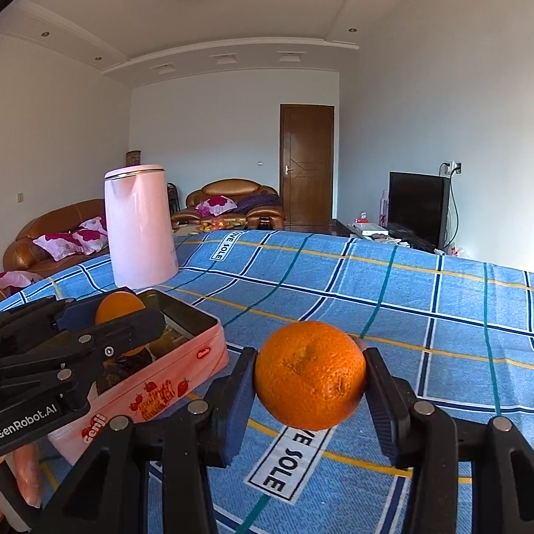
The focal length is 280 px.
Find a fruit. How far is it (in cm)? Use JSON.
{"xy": [310, 371], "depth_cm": 9.4}
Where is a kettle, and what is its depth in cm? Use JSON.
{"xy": [142, 251], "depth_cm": 41.4}
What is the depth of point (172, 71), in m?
2.896
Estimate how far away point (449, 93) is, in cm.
130.8
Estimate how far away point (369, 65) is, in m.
2.409
